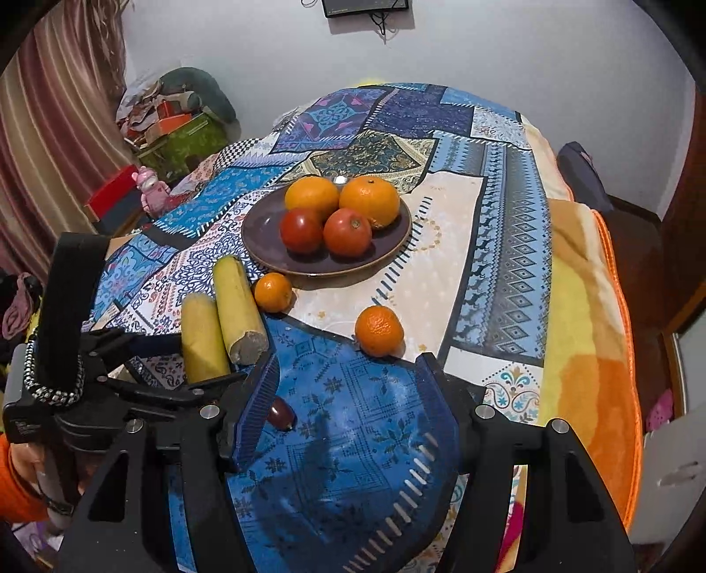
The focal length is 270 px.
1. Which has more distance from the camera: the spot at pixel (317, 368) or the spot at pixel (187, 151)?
The spot at pixel (187, 151).
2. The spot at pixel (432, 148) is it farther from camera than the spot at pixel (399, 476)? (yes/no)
Yes.
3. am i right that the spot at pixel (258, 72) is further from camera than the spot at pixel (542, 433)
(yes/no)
Yes.
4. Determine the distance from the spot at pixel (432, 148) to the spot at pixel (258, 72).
1.39 m.
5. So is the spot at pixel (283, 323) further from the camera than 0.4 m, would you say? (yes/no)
No.
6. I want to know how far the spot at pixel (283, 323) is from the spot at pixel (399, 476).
0.15 m.
